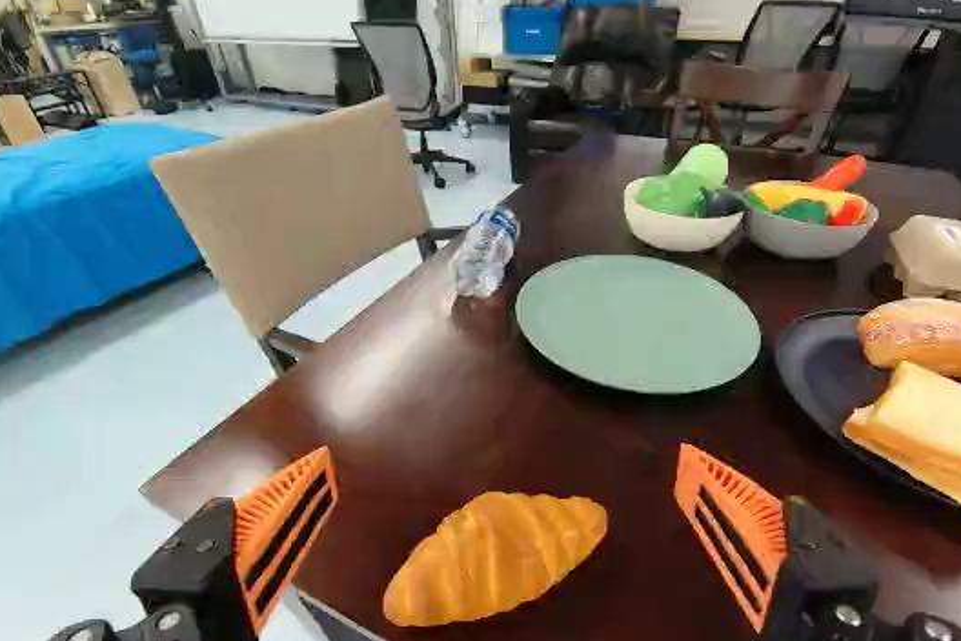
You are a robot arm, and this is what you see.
If the robot picked up the white bowl at (679, 232) and carried it over to the croissant, would it move up or down in the image?

down

Check this for me: is the croissant narrower than 3 inches?

yes

Which way along the image's horizontal axis does the carton at (947, 257) need to go to meet the white bowl at (679, 232)? Reply with left or right.

left

Seen in the photo, is the croissant positioned left or right of the black plate at (825, 374)?

left

is the carton at (947, 257) left or right of the blue cloth at (51, 224) in this picture?

right

Seen from the wrist camera, is moving the blue cloth at (51, 224) toward the green plate at (637, 321) a move to the right or to the left?

right

Answer farther or closer: relative to the camera, which way must the croissant move to reach the carton at (947, 257)?

farther

From the viewpoint of the camera, is the grey bowl at (818, 239) to the right or left of the green plate at (637, 321)?

right

